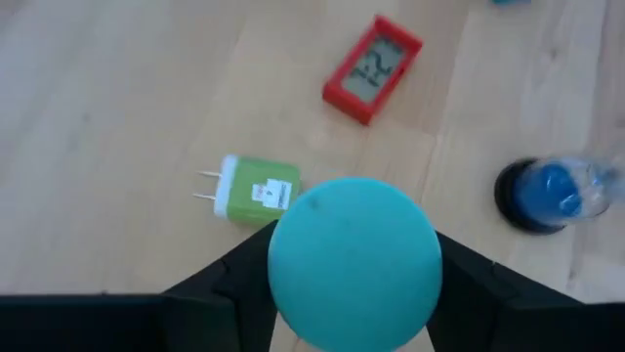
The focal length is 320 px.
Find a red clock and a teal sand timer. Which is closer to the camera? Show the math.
Red clock: pixel (373, 68), depth ≈ 19.3 cm
Teal sand timer: pixel (354, 263), depth ≈ 7.6 cm
Compare the depths: 7.6 < 19.3
Answer: teal sand timer
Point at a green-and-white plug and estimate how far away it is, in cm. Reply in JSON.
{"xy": [256, 189], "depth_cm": 15.1}
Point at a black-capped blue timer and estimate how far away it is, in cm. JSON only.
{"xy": [547, 192], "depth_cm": 16.1}
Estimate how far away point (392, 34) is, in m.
0.198
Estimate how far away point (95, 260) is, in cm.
17.2
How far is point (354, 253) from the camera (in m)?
0.076
